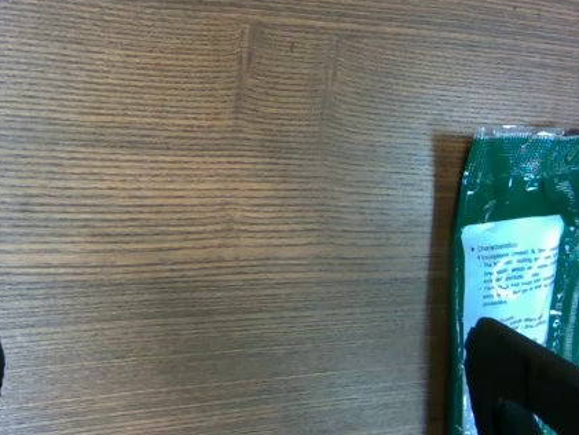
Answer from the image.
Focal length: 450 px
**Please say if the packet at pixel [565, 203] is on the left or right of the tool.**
Right, judging by the image.

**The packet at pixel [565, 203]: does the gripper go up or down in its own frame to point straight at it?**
Move the gripper down.

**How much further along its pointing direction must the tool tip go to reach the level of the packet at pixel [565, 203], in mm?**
About 114 mm along the axis.

